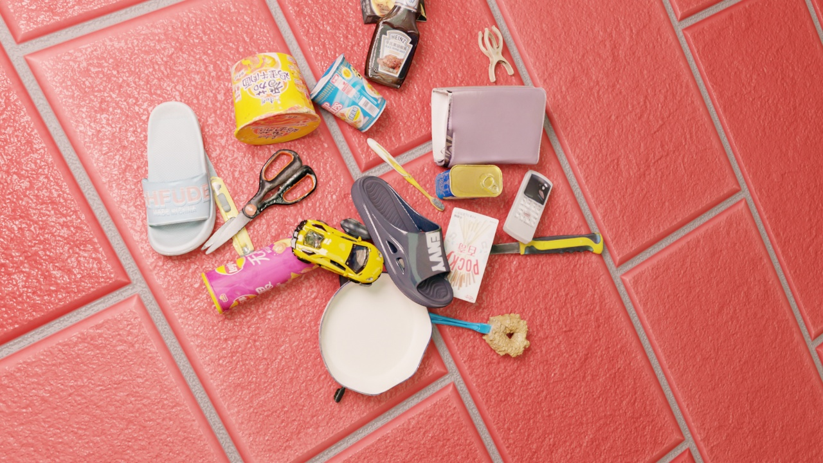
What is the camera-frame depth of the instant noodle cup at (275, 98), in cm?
95.3
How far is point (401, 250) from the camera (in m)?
0.954
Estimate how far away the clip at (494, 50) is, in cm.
113.4
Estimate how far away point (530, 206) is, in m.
1.114
